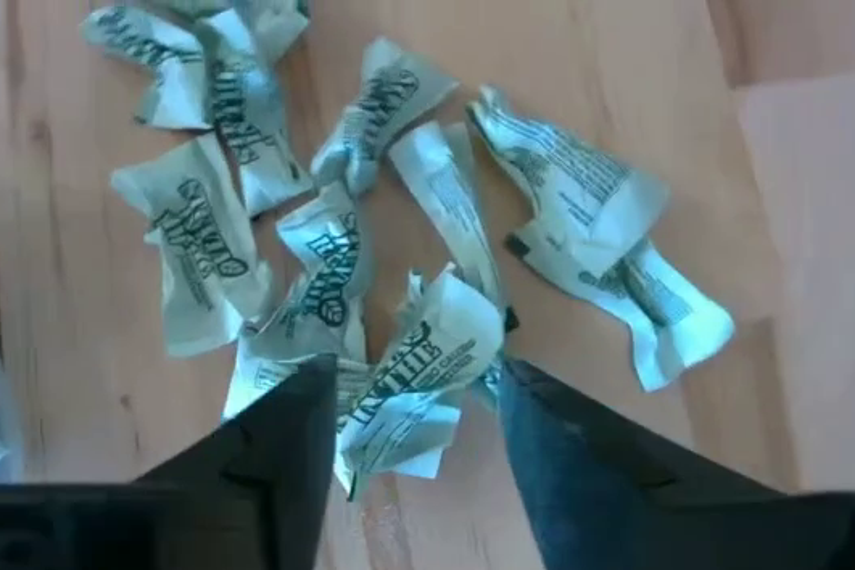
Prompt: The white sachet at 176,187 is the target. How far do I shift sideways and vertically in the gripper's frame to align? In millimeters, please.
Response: 66mm left, 34mm up

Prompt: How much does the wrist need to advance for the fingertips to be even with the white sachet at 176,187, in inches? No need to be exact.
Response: about 2in

